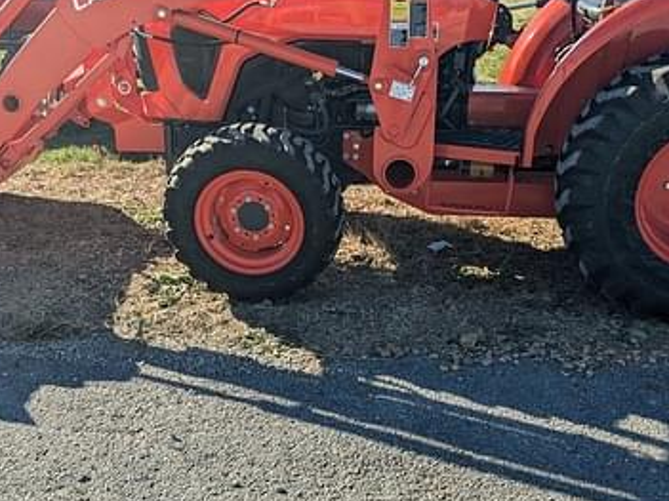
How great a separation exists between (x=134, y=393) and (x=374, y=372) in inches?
38.1

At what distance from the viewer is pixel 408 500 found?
10.9 ft

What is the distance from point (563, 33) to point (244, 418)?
3067 mm

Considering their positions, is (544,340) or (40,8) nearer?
(544,340)

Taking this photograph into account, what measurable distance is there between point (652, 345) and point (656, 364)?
163 millimetres

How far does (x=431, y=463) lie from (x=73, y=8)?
2.67 meters

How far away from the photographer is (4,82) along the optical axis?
4736 millimetres

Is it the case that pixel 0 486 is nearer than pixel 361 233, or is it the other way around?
pixel 0 486

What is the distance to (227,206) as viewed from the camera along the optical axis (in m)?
4.73

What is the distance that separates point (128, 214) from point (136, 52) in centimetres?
132

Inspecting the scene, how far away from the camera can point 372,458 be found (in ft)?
11.7

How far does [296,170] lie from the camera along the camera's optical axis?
456cm

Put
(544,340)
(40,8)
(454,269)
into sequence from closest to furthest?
(544,340) → (454,269) → (40,8)

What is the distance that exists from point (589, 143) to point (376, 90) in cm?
101

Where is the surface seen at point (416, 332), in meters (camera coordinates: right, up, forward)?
(0.36, -0.36, 4.49)

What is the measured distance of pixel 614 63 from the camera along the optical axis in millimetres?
4632

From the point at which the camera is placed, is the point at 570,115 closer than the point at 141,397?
No

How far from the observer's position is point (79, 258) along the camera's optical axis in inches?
214

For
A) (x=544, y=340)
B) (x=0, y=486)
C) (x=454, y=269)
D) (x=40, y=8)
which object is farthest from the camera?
(x=40, y=8)

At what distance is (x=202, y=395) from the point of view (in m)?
4.00

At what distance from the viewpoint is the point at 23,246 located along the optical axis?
18.4 ft

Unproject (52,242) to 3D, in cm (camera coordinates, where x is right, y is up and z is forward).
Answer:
(-155, 4, 566)

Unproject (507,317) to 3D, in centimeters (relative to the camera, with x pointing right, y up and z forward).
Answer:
(79, -31, 461)
